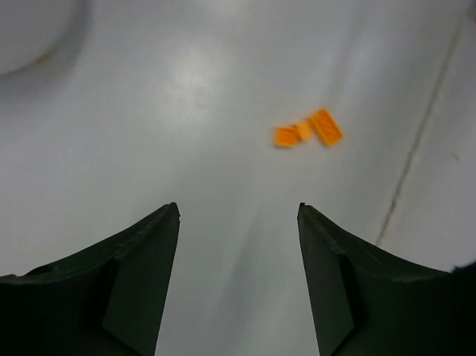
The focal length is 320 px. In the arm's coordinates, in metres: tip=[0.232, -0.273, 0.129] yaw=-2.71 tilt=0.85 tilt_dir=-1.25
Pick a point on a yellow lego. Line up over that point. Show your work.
Yellow lego: pixel (325, 127)
Going straight down, the gripper lands at: (224, 191)
Gap right in the picture ≈ 0.088 m
Gap up in the picture ≈ 0.055 m
Picture right, in the arm's axes = (cos(yaw), sin(yaw)) = (cos(-2.71), sin(-2.71)) = (-0.908, -0.418)
Picture up, in the arm's axes = (-sin(yaw), cos(yaw)) = (0.418, -0.908)
Move = gap right · picture right + gap up · picture up = 0.088 · (-0.908, -0.418) + 0.055 · (0.418, -0.908) = (-0.057, -0.087) m
New position = tip + move = (0.232, -0.273) + (-0.057, -0.087) = (0.175, -0.360) m
Distance to move = √((-0.057)² + (-0.087)²) = 0.104 m
Lined up before moving (within 0.02 m)? 0.104 ≥ 0.02, so no
